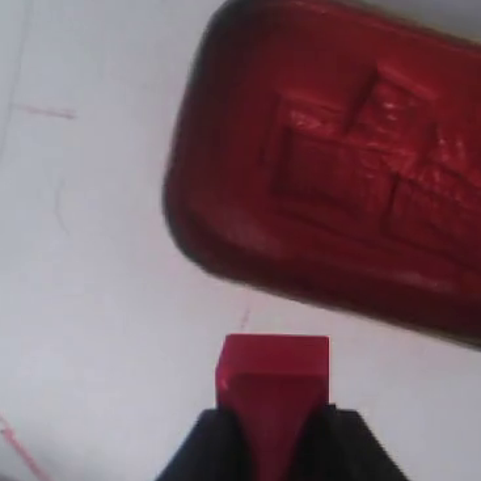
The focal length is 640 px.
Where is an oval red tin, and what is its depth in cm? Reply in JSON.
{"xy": [382, 167], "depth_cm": 20.1}
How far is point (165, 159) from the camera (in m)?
0.203
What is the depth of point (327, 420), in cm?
10.7
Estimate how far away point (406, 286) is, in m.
0.208
